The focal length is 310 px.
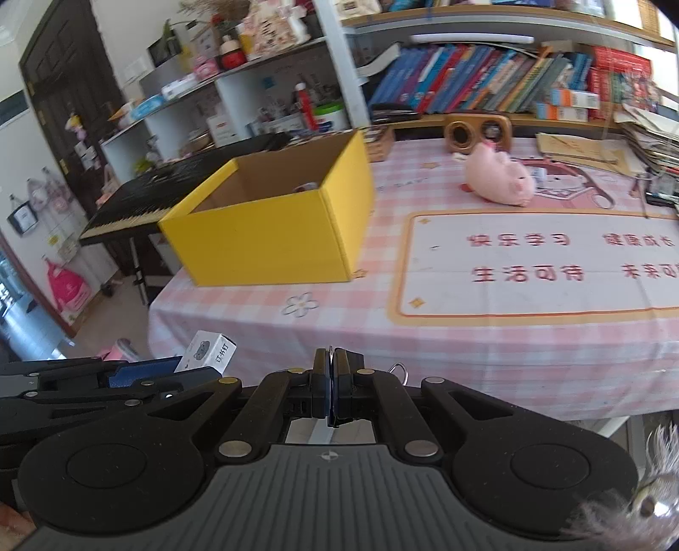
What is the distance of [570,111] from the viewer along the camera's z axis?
0.51 m

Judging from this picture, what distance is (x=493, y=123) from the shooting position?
483 mm

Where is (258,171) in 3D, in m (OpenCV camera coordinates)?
(-0.121, -0.193, 0.526)

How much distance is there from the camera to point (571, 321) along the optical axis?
233 millimetres

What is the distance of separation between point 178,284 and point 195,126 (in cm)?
105.3

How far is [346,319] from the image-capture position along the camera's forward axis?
1.055 ft

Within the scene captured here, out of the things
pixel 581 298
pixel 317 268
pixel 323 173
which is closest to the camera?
pixel 581 298

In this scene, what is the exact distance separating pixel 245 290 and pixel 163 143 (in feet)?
3.33

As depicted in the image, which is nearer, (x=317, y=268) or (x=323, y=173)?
(x=317, y=268)

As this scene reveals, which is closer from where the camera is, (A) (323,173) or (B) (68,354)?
(A) (323,173)

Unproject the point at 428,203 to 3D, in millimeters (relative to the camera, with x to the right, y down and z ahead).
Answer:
(154, -119, 452)

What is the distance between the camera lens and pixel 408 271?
35.0cm

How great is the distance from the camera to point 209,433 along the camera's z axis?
65mm

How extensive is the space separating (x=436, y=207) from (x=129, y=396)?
17.22 inches

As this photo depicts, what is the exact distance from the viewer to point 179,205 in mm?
406

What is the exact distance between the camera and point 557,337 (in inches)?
8.96

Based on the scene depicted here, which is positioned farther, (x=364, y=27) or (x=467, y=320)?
(x=364, y=27)

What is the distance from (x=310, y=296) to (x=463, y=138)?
450 millimetres

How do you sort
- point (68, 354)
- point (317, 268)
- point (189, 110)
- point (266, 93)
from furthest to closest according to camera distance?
point (68, 354), point (189, 110), point (266, 93), point (317, 268)

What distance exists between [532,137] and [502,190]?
43.1 centimetres

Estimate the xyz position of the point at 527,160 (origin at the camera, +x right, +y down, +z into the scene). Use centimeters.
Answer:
(39.1, -23.6, 49.4)

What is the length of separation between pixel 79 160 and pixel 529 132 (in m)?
2.48

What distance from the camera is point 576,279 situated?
265 mm
